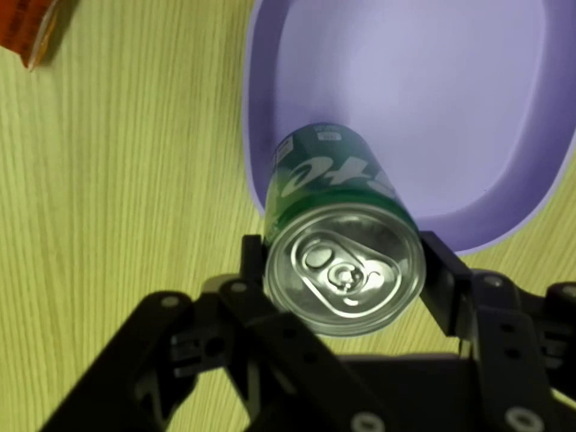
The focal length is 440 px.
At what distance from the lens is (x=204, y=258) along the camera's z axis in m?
0.30

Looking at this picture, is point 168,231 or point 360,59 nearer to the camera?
point 360,59

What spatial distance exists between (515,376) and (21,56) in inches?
10.11

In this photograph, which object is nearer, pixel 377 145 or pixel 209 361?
pixel 209 361

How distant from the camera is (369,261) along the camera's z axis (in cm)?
14.7

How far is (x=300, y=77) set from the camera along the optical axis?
251 mm

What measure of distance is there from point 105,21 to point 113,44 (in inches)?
0.47

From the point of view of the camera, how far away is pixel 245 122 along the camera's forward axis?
23.2cm

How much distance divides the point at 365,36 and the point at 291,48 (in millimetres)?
41

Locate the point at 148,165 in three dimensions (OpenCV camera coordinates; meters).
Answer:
(-0.088, -0.032, 0.270)

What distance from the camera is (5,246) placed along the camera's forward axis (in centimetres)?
28.8

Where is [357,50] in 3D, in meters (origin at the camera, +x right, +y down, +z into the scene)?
(0.039, -0.093, 0.248)

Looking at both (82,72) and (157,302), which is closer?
(157,302)

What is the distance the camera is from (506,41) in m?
0.25

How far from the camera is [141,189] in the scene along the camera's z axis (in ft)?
0.91

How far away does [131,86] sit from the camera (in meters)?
0.25

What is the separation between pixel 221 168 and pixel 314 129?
0.258 ft

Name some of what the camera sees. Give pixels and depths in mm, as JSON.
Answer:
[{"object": "purple plate", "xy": [428, 90], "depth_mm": 262}, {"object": "green Sprite can", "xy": [329, 173], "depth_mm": 162}, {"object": "orange snack bag", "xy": [6, 24], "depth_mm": 206}]
